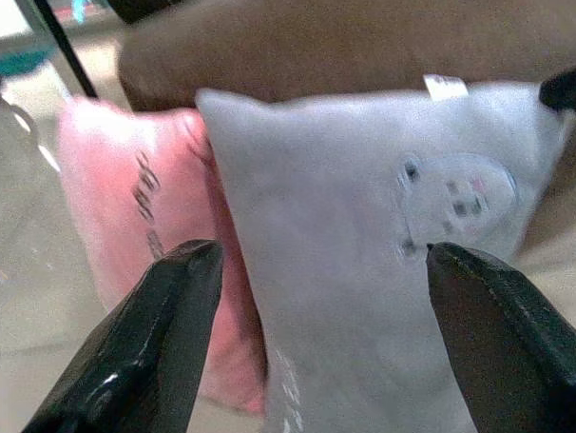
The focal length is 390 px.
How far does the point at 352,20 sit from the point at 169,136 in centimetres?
18.9

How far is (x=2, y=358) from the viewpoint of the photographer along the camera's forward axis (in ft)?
2.018

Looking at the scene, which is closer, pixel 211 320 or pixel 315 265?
pixel 211 320

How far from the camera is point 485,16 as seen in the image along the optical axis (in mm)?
312

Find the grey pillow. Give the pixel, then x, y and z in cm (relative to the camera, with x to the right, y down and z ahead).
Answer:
[367, 277], at (5.8, 4.4, 27.9)

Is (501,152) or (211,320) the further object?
(501,152)

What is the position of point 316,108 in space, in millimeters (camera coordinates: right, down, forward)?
(20, -75, 267)

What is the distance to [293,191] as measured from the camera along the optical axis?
10.81 inches

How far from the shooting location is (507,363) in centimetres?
6.7

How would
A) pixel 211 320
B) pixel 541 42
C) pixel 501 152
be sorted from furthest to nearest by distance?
pixel 541 42
pixel 501 152
pixel 211 320

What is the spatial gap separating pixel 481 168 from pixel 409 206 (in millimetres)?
52

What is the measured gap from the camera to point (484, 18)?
1.020ft

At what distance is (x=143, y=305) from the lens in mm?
68

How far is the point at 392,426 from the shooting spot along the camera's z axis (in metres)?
0.353

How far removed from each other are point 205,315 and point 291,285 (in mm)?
217

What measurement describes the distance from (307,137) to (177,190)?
12.6cm

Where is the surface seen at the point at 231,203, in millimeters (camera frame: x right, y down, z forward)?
(-44, -10, 305)

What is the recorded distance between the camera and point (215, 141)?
11.52 inches
